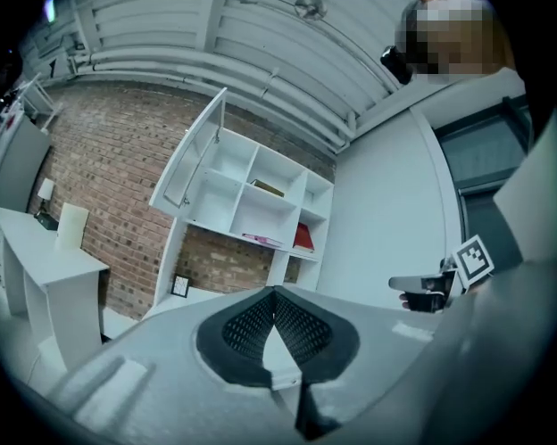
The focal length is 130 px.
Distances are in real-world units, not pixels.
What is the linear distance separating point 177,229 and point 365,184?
5.164ft

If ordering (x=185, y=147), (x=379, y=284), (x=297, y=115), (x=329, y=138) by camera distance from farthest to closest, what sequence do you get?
(x=329, y=138), (x=297, y=115), (x=379, y=284), (x=185, y=147)

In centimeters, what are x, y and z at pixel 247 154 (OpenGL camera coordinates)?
(-23.7, 52.5, -96.0)

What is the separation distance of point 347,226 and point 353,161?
2.583 feet

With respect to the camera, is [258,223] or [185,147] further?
[258,223]

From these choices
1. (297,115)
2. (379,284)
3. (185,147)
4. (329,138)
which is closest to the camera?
(185,147)

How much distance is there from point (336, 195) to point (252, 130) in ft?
3.833

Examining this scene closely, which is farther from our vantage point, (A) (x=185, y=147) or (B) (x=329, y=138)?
(B) (x=329, y=138)

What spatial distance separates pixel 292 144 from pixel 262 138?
1.135 ft

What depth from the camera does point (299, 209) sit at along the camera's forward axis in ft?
3.050

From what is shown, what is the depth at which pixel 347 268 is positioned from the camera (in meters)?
1.106

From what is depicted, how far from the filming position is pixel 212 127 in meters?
0.588

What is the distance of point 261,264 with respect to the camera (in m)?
1.099

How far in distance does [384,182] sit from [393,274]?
0.766 m

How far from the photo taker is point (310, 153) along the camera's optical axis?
1465mm

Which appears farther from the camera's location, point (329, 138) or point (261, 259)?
point (329, 138)

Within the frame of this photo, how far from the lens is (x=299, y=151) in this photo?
1400mm

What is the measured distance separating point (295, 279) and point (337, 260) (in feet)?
1.460

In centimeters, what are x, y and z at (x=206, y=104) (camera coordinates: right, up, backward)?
(-72.0, 118.8, -99.3)

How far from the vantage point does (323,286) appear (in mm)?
1274

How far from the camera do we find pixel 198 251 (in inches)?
35.41

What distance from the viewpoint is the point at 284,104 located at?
3.337 ft

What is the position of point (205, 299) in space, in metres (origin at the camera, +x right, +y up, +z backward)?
(-0.511, -0.546, -0.812)
